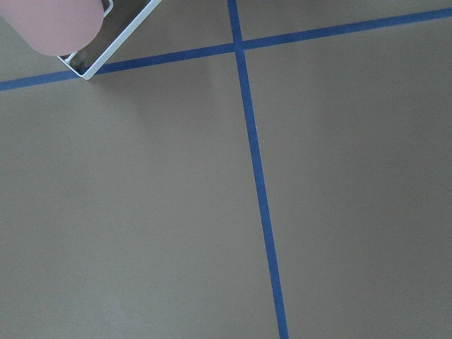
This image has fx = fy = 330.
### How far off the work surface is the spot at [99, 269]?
0 millimeters

